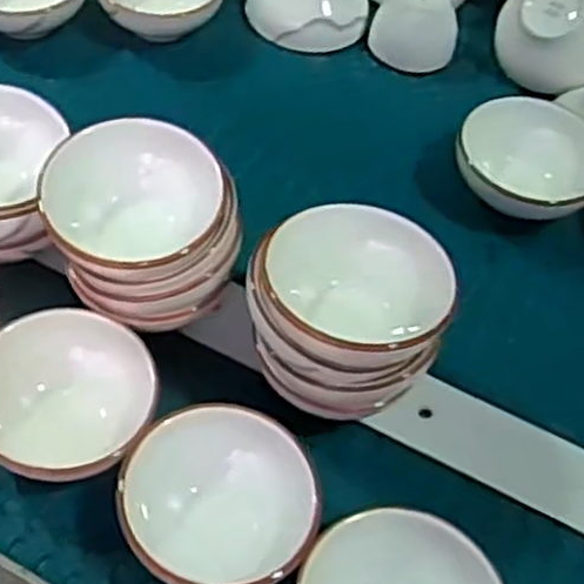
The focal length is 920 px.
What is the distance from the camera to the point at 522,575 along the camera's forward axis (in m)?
0.543

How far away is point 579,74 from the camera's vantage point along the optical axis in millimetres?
780

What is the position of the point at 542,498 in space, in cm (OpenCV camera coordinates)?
(15.5, 12.9, 58.6)

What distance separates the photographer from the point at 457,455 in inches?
23.32

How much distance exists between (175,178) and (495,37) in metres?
0.378

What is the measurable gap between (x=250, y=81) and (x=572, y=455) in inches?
15.86

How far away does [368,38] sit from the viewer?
826 mm

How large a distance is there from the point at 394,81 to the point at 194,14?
0.179 m

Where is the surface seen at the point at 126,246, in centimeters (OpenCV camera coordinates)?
(-10.7, -3.0, 58.5)

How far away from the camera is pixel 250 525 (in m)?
0.525

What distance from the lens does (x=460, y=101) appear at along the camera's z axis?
78.6cm

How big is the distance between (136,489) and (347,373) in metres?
0.142

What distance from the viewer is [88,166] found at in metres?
0.545

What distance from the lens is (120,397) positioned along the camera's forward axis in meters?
0.558

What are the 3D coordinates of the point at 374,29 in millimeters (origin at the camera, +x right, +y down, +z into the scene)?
(71, -231, 816)

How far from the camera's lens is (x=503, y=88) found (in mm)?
815
